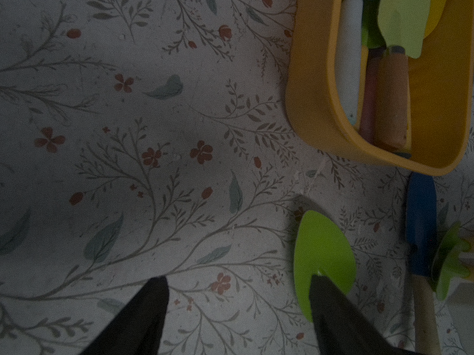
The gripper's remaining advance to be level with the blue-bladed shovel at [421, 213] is six inches.
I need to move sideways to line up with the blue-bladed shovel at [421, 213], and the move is nine inches to the right.
